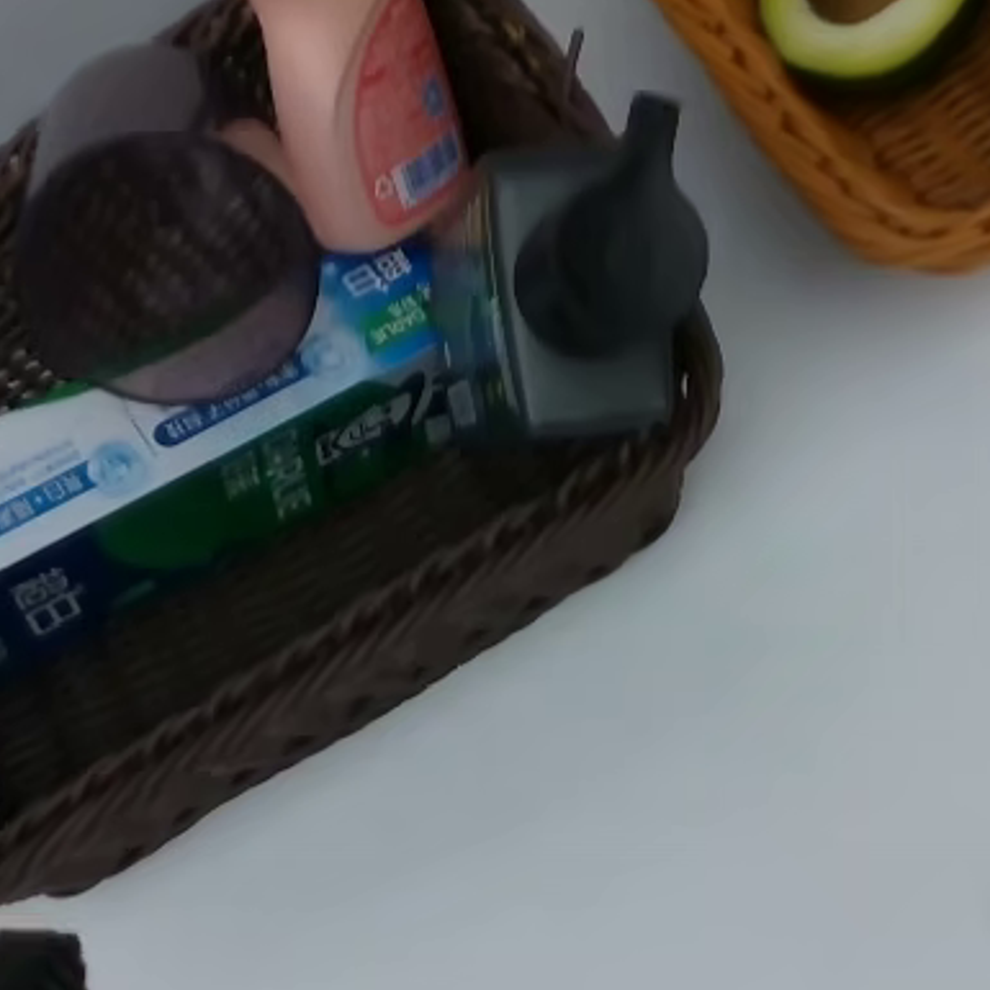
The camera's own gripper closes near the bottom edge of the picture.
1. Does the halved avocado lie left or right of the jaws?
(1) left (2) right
2
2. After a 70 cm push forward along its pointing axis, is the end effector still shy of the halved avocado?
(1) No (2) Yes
1
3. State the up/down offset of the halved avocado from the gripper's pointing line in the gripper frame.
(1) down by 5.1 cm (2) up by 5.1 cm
2
